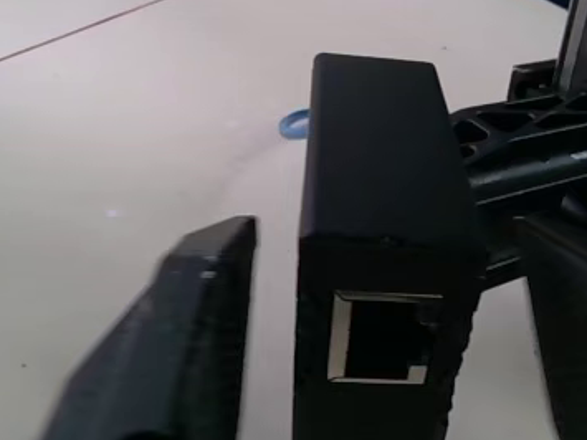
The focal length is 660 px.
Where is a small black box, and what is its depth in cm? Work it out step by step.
Position in the image: (391, 248)
Edge pixels: (299, 296), (477, 305)
Size in the image = √((477 − 299)² + (305 − 296)²) = 178 px
Actual size ≈ 2.3 cm
Depth = focal length × actual size / size in the image = 660 × 2.3 / 178 = 8.5 cm
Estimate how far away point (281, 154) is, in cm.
31.5
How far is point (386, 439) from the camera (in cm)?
9.4
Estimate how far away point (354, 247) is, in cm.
8.1
